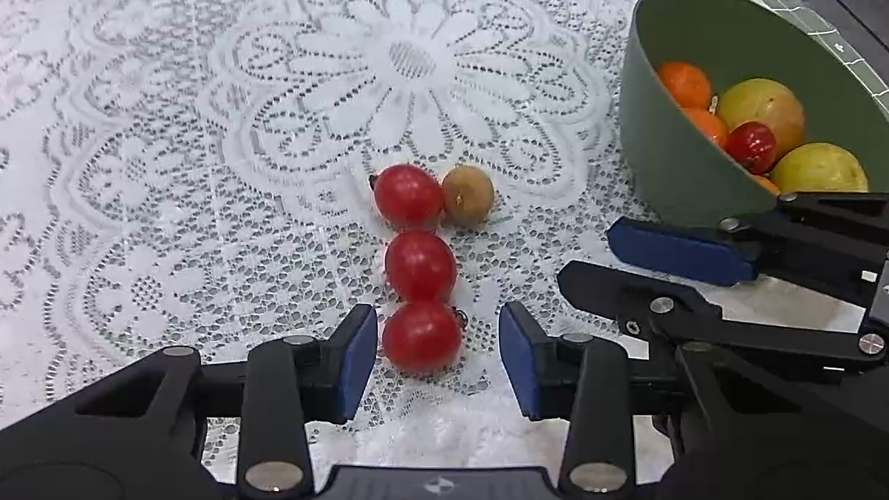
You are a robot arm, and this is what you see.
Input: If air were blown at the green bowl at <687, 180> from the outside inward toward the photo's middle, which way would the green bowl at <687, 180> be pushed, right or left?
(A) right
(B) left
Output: B
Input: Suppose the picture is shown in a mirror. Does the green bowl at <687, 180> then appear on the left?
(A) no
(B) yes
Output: B
